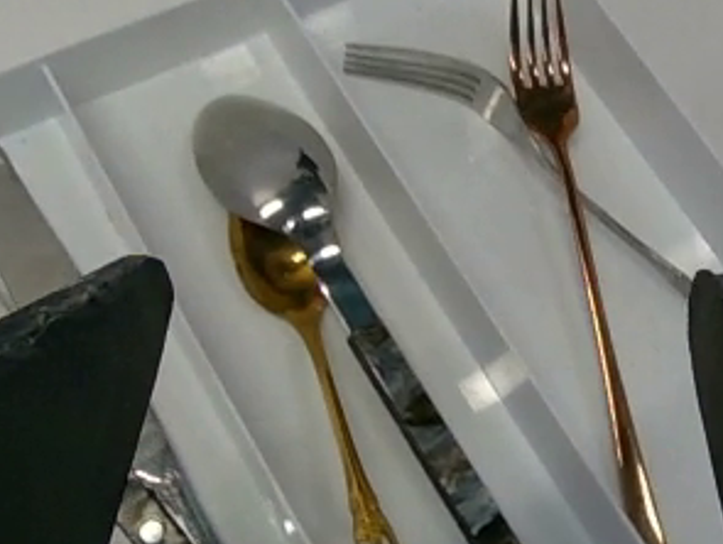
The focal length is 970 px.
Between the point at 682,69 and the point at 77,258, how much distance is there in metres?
0.24

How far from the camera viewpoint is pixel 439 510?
0.30 meters

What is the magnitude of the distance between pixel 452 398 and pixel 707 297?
0.18 metres

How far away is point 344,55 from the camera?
356 mm

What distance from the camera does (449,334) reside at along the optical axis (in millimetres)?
323

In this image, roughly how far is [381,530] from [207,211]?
11.8 cm

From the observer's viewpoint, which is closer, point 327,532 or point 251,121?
point 327,532

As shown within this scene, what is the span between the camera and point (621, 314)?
332 mm

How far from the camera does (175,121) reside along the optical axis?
33.8 cm

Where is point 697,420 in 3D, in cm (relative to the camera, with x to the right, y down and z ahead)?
(11.4, 5.0, 32.2)

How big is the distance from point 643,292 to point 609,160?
0.05 metres

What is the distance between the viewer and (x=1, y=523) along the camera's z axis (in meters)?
0.11

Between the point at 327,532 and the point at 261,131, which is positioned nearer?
the point at 327,532

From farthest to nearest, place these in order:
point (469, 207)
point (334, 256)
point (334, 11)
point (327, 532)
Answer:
point (334, 11), point (469, 207), point (334, 256), point (327, 532)

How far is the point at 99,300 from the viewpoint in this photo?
13.0 centimetres

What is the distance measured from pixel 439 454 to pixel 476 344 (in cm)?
4.0

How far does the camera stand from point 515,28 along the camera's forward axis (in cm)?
33.9

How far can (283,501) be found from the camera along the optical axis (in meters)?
0.29

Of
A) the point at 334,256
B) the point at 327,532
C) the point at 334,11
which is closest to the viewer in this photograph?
the point at 327,532

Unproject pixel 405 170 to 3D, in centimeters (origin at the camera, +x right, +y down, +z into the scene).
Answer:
(1.6, -3.6, 34.1)

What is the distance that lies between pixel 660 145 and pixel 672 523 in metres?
0.13

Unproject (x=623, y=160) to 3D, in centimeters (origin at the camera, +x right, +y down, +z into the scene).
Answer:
(9.9, -4.2, 35.5)

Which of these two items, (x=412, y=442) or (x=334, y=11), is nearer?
(x=412, y=442)
